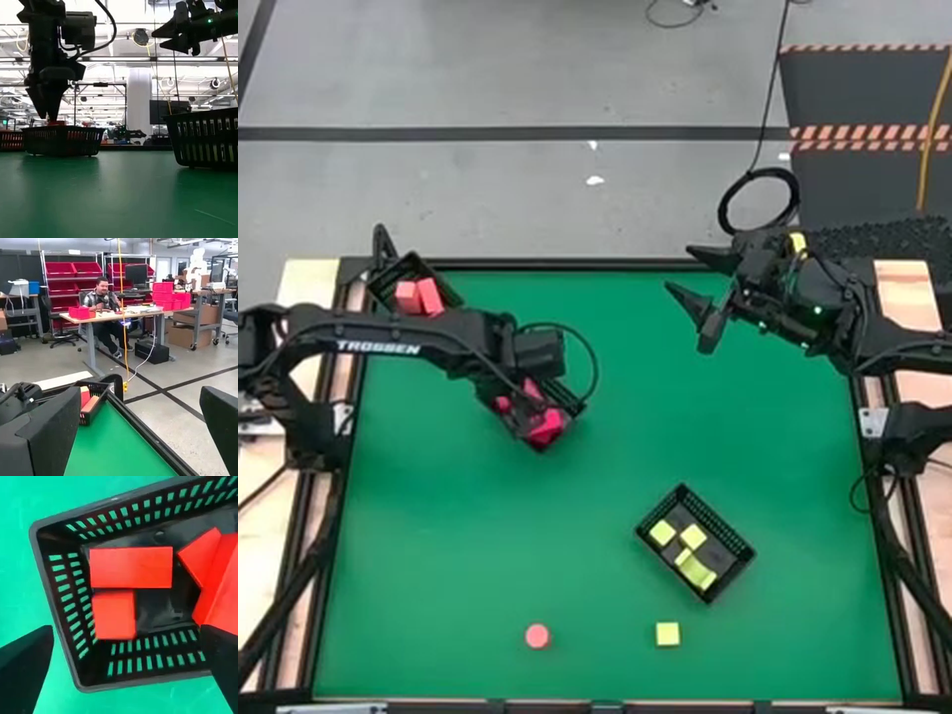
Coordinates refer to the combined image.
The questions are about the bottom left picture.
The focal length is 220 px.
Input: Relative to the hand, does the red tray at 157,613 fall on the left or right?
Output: right
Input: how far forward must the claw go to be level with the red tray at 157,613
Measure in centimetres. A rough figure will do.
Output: about 7 cm
